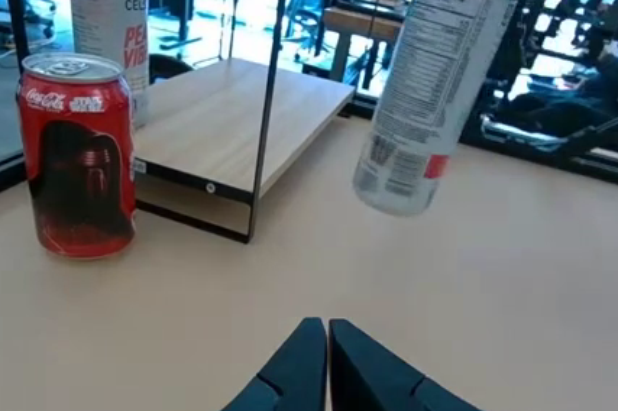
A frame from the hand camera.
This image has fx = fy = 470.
Input: The red Coca-Cola can — how wide is it in reality? Use millimetres. Use a full sentence.
Output: From the image, the width of the red Coca-Cola can is estimated at 60 mm.
Input: The red Coca-Cola can — real length? Use millimetres. Use a full sentence.
Output: A ruler laid along the red Coca-Cola can would read about 127 mm.
Input: Which is the more distant of the red Coca-Cola can and the shelf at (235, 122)? Use a full sentence.
Output: Checking the red Coca-Cola can against the shelf, the farther from the camera turns out to be the shelf.
